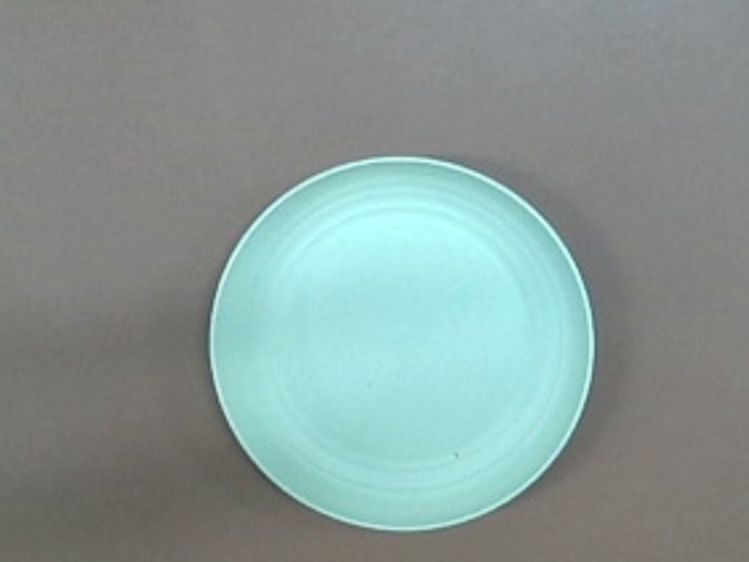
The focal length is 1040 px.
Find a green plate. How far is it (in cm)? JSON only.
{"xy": [403, 344], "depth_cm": 62.0}
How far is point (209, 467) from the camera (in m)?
0.646
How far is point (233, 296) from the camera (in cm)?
60.2
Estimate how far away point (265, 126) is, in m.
0.606
